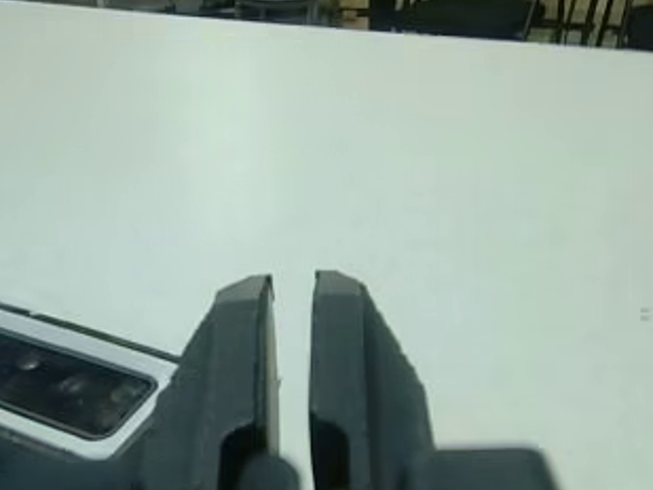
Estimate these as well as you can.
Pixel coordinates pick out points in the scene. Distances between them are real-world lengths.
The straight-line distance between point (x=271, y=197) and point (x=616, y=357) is 191 mm.
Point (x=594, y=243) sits 303 mm from the camera.
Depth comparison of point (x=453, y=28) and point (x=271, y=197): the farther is point (x=453, y=28).
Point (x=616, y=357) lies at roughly 230 mm from the camera.
